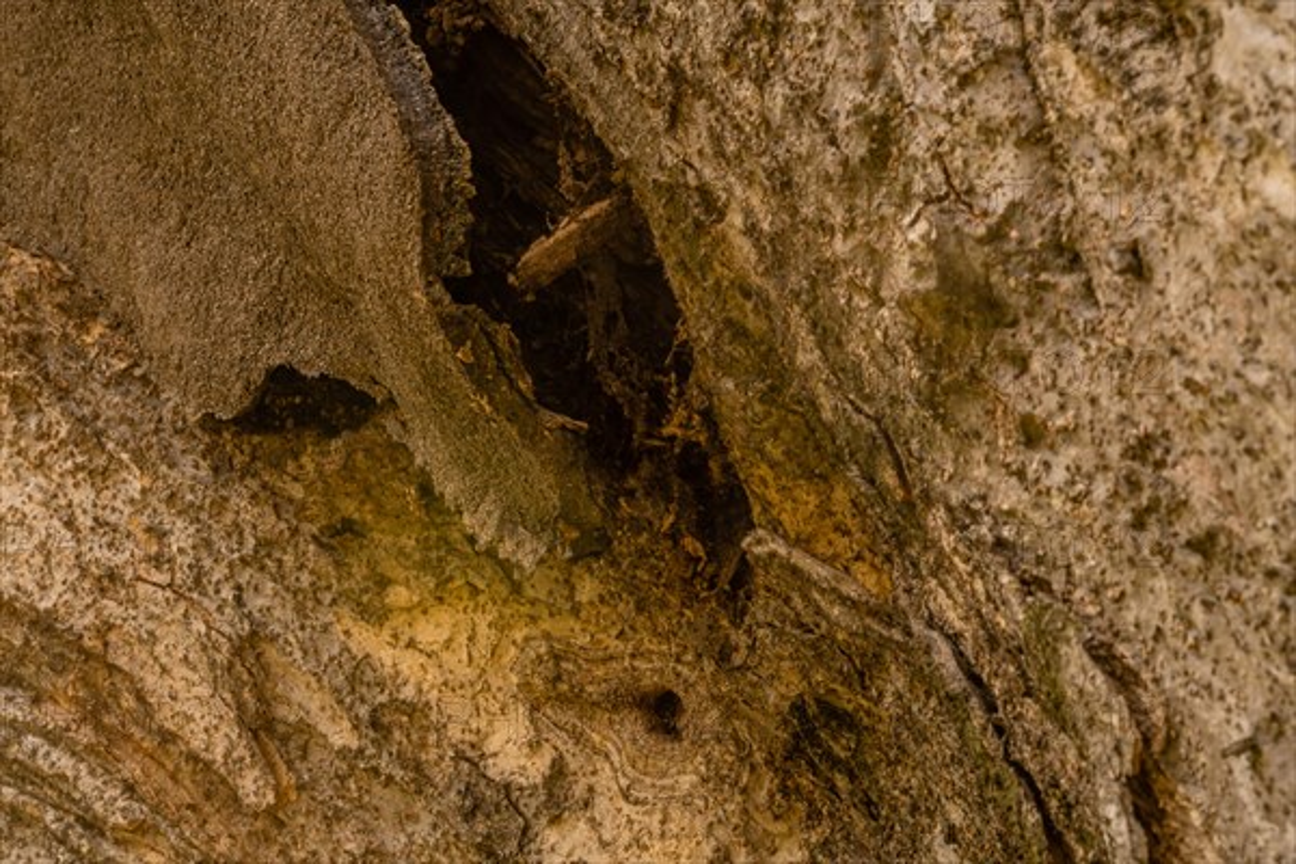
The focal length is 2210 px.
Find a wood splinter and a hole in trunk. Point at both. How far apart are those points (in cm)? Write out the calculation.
Wood splinter: at (571, 243), depth ≈ 77.9 cm
Hole in trunk: at (305, 405), depth ≈ 83.4 cm
Offset in the image plane ≈ 11.7 cm
Depth offset = 83.4 - 77.9 = 5.5 cm
Straight-line distance = √(offset in the image plane² + depth offset²) = √(11.7² + 5.5²) = 12.9 cm
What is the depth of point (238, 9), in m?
0.764
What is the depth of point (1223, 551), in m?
0.622
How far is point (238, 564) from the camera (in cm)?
83.7
